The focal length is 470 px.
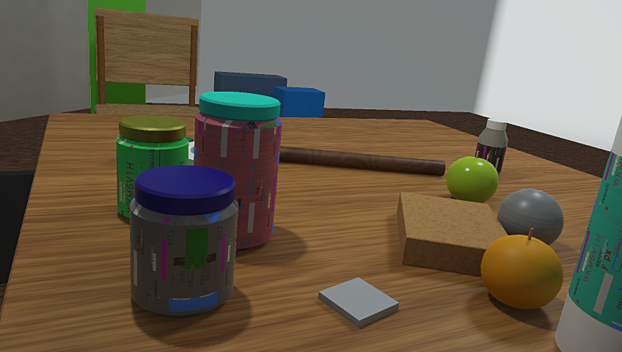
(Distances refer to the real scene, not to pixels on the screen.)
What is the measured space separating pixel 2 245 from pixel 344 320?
1456 mm

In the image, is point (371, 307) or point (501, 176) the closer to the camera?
point (371, 307)

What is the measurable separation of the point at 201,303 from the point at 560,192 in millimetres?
641

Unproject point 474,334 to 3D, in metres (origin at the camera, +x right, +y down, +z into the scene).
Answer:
(0.124, 0.120, 0.360)

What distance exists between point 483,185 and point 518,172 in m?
0.277

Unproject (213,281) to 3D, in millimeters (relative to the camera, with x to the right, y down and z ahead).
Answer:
(-70, 76, 338)

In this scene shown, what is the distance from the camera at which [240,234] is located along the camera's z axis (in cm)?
43.7

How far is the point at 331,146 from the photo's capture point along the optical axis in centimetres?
89.6

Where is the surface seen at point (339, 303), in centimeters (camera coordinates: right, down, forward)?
(2.3, 9.9, 36.9)

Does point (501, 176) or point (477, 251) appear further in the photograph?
point (501, 176)

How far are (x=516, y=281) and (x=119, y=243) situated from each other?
34.7 centimetres

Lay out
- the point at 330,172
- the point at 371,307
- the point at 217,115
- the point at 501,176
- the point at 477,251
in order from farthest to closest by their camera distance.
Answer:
the point at 501,176
the point at 330,172
the point at 477,251
the point at 217,115
the point at 371,307

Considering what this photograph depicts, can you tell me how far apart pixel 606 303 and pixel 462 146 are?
2.415ft

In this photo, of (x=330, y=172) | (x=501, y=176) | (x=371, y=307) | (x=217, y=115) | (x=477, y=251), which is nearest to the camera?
(x=371, y=307)

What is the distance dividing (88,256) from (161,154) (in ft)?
0.377

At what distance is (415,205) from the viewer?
0.538 metres

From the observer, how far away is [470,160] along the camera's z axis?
2.091 feet

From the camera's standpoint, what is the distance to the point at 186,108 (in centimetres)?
211.9

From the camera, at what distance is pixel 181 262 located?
0.321 metres

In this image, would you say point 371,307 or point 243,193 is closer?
point 371,307

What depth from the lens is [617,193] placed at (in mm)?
307

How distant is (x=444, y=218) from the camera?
0.507 m

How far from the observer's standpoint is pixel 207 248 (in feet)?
1.068
